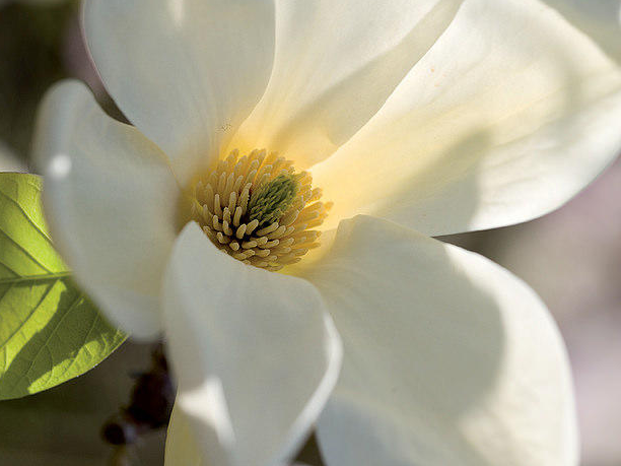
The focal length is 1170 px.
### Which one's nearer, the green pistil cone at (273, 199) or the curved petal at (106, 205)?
The curved petal.

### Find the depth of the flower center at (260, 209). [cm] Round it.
Roughly 24cm.

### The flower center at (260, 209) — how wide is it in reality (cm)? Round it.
Roughly 3cm.

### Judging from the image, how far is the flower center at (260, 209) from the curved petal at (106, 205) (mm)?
Roughly 51mm.

